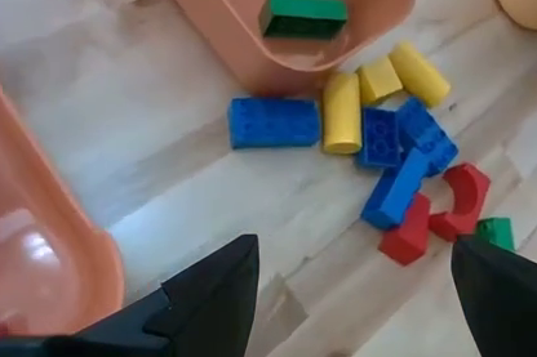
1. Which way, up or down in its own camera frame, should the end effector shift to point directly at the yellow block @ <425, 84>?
To point right at the yellow block @ <425, 84>, the image-frame shift for the gripper is up.
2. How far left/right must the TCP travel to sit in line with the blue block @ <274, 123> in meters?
To line the gripper up with the blue block @ <274, 123>, it needs to move 0.041 m left.
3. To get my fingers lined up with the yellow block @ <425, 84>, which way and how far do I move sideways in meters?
The side-to-side move that centers the gripper on the yellow block @ <425, 84> is 0.084 m right.
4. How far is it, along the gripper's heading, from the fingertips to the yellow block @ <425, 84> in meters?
In the pointing direction, the distance still to close between the jaws and the yellow block @ <425, 84> is 0.277 m.
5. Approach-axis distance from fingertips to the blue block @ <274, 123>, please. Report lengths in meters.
Along the tool axis, the blue block @ <274, 123> sits beyond the tool tip by 0.205 m.
